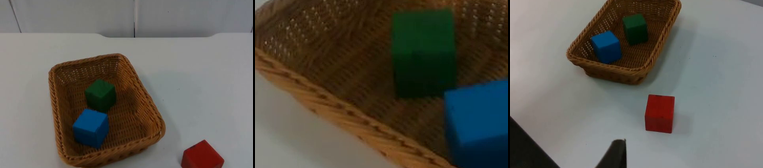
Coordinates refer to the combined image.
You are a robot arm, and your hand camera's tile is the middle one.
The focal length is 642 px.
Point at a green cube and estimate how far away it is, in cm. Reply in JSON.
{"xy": [423, 52], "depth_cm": 48.1}
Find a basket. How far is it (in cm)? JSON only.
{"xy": [345, 113], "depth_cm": 44.5}
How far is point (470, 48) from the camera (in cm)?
55.5
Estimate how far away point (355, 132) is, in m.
0.443
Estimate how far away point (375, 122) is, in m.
0.436
